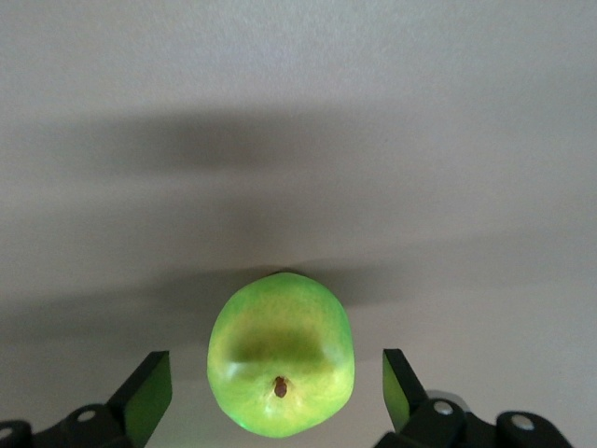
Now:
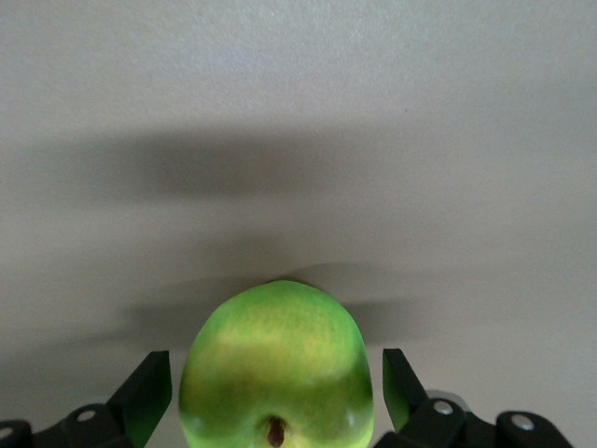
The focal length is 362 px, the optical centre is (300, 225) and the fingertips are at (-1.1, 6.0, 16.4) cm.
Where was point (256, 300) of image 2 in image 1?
[265, 288]
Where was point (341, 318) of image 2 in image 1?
[331, 303]
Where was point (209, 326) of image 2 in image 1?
[229, 307]
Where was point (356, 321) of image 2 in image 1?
[344, 304]
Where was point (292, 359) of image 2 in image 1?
[294, 333]
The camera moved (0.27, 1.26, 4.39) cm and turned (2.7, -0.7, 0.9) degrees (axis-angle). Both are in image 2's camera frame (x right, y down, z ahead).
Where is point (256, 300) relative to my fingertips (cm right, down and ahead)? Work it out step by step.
Same point in image 1: (265, 288)
Lens distortion: small, but the point shifts too little to triangulate reliably
Depth ≈ 15.1 cm
Right of the camera = (x - centre x) · depth / focal length = (256 - 300) · 15.1 / 362 = -1.8 cm
Down from the camera = (y - centre y) · depth / focal length = (300 - 225) · 15.1 / 362 = 3.1 cm
Offset = (right, down, depth) - fingertips = (-1.8, 3.1, 15.1) - (-1.1, 6.0, 16.4) = (-0.7, -2.9, -1.3) cm
Between the fingers? no
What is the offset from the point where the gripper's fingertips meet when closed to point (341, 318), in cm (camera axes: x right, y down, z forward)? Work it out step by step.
Same point in image 1: (331, 303)
Lens distortion: small
Without the rotation = (331, 303) rotated by (-2.7, 0.7, -0.9) degrees = (337, 321)
Disparity in x = 337 - 341 = -4 px, too small to triangulate
Depth ≈ 15.5 cm
Right of the camera = (x - centre x) · depth / focal length = (341 - 300) · 15.5 / 362 = 1.8 cm
Down from the camera = (y - centre y) · depth / focal length = (318 - 225) · 15.5 / 362 = 4.0 cm
Offset = (right, down, depth) - fingertips = (1.8, 4.0, 15.5) - (-1.1, 6.0, 16.4) = (2.9, -2.0, -0.9) cm
Between the fingers? no
